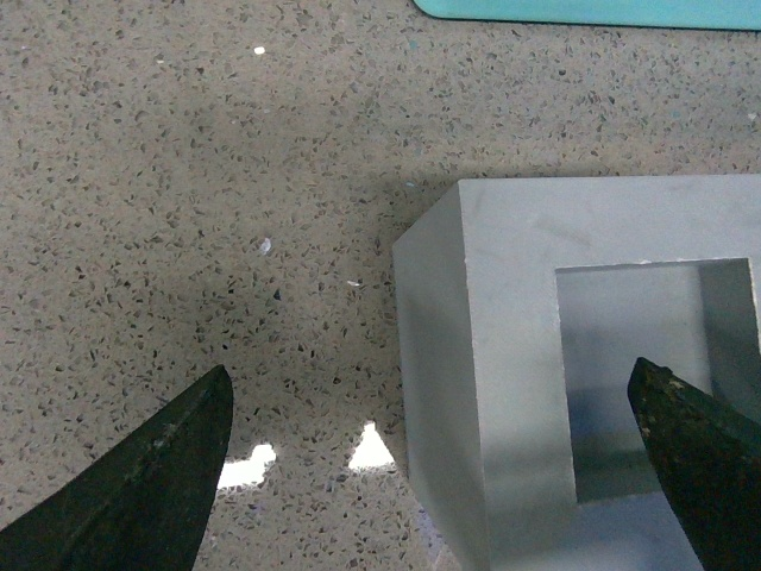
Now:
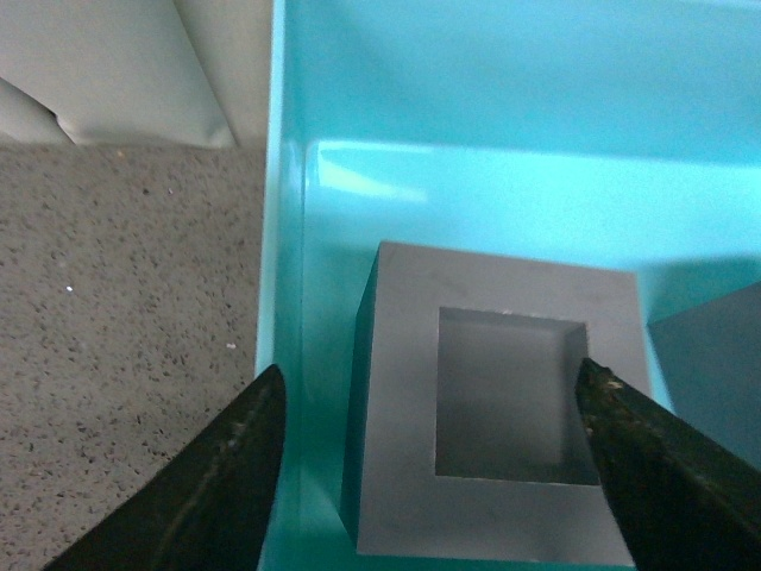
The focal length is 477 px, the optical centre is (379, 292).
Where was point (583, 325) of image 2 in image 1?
moved
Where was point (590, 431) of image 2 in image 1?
on the gripper
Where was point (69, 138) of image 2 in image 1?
out of view
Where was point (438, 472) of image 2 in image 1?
moved
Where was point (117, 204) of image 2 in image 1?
out of view
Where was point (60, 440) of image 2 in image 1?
out of view
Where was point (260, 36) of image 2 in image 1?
out of view
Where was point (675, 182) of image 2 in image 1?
out of view
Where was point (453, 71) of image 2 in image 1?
out of view
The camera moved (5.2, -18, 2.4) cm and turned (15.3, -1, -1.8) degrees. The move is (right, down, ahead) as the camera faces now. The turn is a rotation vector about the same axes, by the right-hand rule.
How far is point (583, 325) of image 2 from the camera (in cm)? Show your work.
Same point in image 1: it moved, so can't triangulate
Depth by eye ≈ 15.1 cm
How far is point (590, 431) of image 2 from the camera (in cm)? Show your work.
Same point in image 1: it moves with the camera, so can't triangulate
Depth by eye ≈ 9.4 cm
